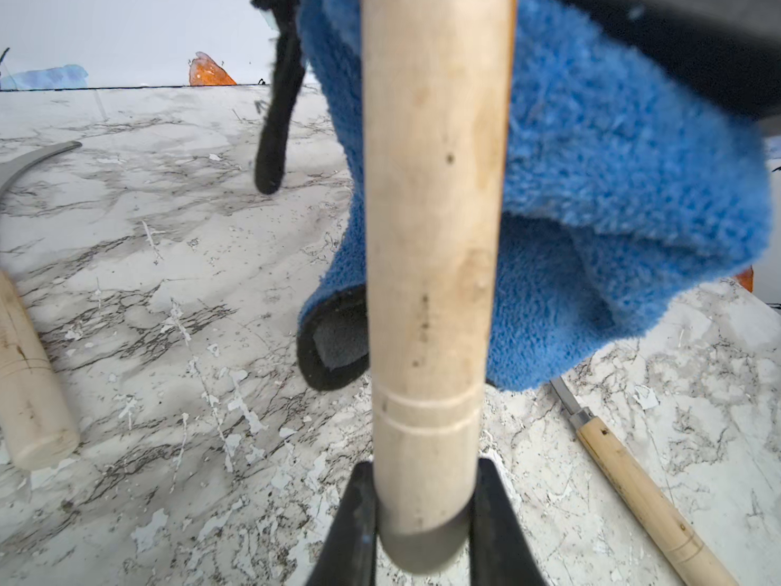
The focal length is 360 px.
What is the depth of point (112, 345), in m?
0.224
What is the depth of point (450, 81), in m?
0.045
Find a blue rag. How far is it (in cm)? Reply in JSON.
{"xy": [611, 199], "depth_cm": 6.2}
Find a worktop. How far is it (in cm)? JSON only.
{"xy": [172, 282], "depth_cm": 26.3}
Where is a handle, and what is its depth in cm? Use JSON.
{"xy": [432, 225], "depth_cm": 5.1}
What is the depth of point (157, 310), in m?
0.246
